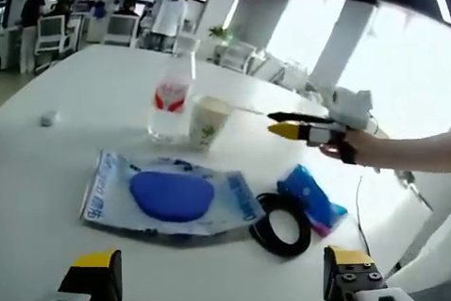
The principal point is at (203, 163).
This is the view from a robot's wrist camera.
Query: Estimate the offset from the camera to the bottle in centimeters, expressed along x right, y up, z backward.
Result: (-6.4, 9.9, -26.9)
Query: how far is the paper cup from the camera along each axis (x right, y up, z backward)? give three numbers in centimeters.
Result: (-0.8, 8.0, -29.9)
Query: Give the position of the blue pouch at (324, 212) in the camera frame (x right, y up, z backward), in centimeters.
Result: (18.3, -7.9, -30.0)
